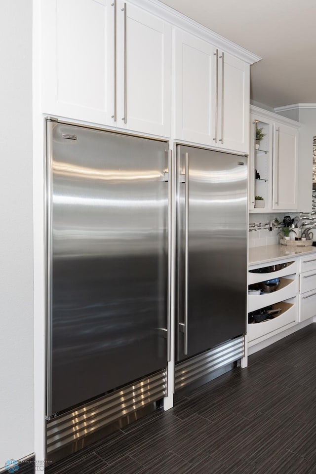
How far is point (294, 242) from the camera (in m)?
4.418
